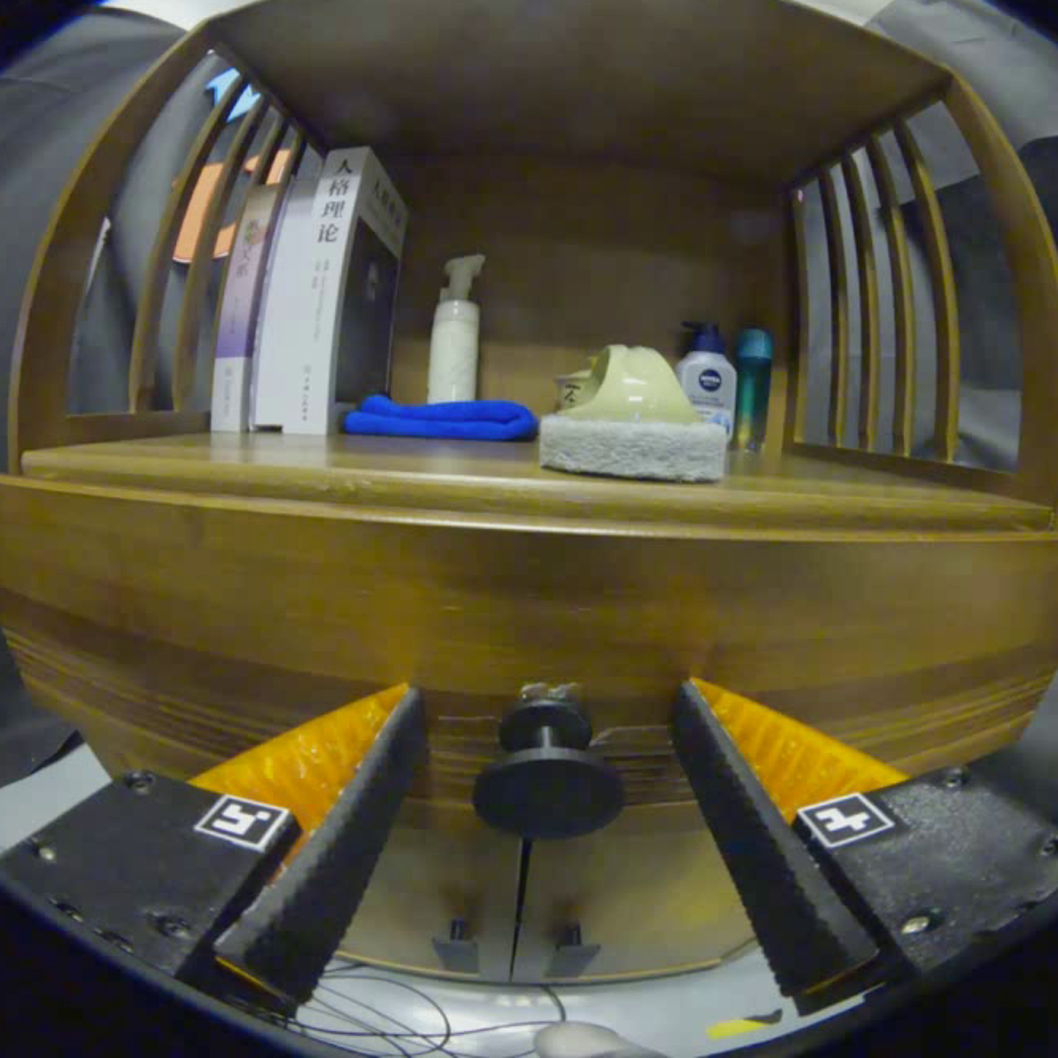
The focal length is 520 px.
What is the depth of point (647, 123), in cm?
36.3
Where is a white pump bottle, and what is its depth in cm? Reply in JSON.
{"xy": [451, 345], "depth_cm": 44.4}
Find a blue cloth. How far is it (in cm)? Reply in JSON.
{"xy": [494, 420], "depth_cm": 37.0}
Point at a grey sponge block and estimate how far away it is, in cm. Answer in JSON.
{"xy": [613, 448], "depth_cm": 17.7}
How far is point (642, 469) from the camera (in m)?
0.176
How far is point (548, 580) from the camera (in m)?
0.151
